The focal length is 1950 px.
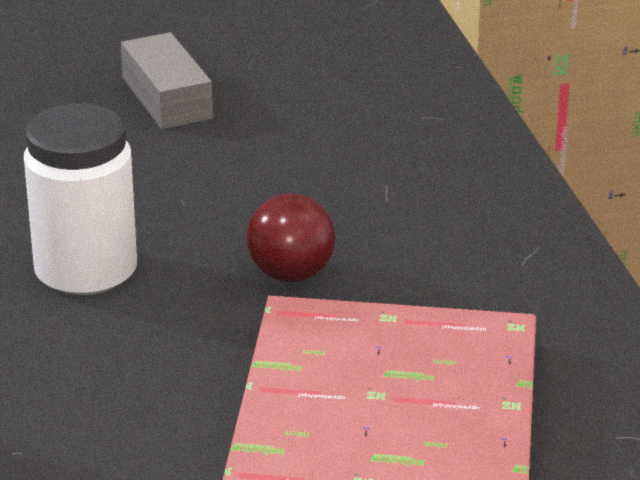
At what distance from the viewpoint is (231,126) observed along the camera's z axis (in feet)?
4.692

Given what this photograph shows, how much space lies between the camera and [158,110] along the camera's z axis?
56.02 inches

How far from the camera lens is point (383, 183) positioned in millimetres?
1363

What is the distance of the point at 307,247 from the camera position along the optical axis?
1.226m

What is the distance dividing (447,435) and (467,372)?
6.1cm

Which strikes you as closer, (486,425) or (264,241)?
(486,425)

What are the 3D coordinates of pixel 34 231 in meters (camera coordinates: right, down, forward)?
(-0.181, -0.005, 1.232)

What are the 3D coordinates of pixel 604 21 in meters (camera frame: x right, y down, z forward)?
(0.324, -0.249, 2.220)

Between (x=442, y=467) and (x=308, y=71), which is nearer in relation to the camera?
(x=442, y=467)

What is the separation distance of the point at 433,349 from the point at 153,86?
0.368 metres

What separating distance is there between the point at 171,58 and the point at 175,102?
0.049m

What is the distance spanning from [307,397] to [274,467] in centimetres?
6.5

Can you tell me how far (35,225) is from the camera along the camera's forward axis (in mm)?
1227

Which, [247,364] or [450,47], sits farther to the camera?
[450,47]

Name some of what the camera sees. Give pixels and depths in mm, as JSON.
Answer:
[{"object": "ball", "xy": [291, 237], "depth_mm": 1223}, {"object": "jar", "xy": [80, 198], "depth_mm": 1200}]

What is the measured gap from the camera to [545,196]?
134.9 centimetres

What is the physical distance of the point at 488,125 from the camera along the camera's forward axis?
4.700ft

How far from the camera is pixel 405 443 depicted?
1085mm
